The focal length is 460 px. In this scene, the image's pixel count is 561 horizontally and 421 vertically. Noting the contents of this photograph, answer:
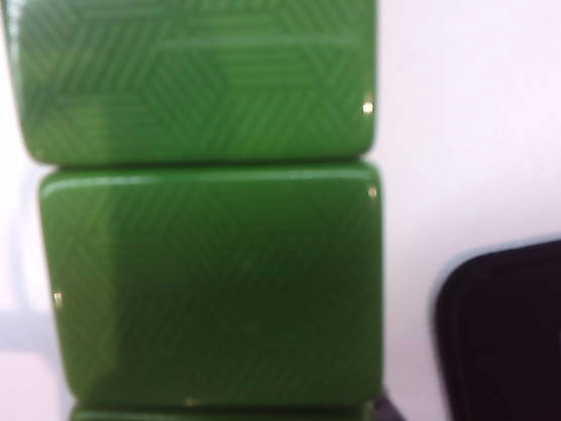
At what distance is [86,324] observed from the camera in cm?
6.1

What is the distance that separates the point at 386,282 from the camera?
104mm

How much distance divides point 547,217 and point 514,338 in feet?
0.09

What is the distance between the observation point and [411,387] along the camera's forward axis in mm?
109

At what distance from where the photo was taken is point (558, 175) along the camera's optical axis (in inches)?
3.76

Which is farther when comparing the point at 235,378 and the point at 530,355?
the point at 530,355

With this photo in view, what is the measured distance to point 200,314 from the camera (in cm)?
5.9

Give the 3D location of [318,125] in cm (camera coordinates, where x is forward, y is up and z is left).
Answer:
(5.3, 1.0, -0.4)

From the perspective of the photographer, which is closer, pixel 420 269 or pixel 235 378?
pixel 235 378

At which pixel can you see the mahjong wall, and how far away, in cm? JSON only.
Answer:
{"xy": [213, 283], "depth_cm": 5.8}

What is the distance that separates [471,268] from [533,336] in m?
0.02

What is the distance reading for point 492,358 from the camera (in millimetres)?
102

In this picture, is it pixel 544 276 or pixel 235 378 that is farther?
pixel 544 276

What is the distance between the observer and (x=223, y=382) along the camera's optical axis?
0.201ft

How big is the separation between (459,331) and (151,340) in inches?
2.75

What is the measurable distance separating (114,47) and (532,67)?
80mm

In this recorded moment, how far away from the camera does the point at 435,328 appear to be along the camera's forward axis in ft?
0.34

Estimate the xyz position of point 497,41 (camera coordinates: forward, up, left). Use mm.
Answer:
(90, 34, -43)
